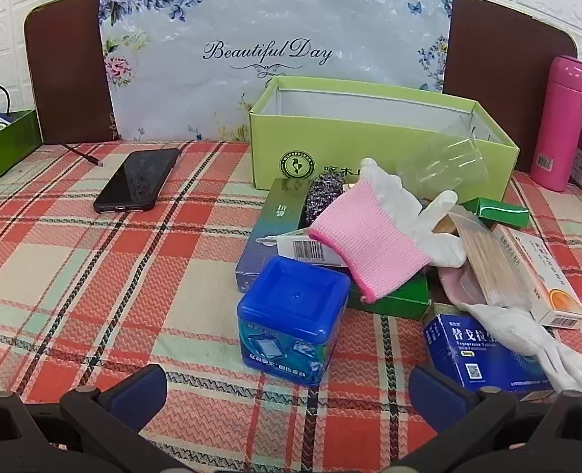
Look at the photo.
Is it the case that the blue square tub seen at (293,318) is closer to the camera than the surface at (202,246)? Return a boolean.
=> True
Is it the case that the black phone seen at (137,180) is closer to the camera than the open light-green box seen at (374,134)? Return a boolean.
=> False
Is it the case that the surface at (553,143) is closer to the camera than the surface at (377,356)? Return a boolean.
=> False
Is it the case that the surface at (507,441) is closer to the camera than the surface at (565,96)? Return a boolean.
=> True
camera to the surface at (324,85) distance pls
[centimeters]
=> 47.5
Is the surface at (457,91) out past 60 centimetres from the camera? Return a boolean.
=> False
